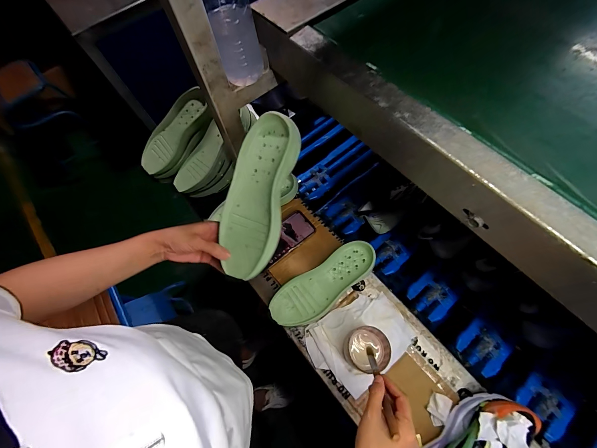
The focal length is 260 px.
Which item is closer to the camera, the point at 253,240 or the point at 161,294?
the point at 253,240

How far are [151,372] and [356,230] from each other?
0.56m

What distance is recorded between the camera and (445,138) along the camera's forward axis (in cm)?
29.1

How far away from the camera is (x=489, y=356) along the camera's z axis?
56.9 centimetres

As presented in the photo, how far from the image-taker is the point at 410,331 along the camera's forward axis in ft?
1.85

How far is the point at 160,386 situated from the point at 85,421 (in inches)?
2.00

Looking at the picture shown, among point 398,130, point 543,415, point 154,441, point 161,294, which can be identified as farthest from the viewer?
point 161,294

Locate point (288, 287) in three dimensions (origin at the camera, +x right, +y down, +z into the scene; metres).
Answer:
(-0.023, 0.140, 0.585)

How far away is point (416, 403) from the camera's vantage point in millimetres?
512

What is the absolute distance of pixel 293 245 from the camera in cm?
63.6

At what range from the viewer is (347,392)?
0.52m

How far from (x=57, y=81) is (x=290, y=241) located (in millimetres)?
1799

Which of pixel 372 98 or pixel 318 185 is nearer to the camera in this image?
pixel 372 98

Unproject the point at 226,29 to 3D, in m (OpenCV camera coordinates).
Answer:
(-0.100, -0.271, 0.368)

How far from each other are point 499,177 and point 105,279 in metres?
0.52

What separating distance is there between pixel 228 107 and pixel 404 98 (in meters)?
0.29

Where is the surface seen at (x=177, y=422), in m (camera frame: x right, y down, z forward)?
(-0.097, 0.159, 0.212)

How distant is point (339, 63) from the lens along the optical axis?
34.5 cm

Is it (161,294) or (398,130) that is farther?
(161,294)

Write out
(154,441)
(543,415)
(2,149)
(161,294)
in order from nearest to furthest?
(154,441)
(543,415)
(161,294)
(2,149)

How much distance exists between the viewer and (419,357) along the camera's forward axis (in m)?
0.54

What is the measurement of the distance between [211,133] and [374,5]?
16.75 inches

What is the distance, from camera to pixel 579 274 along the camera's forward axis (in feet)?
0.83
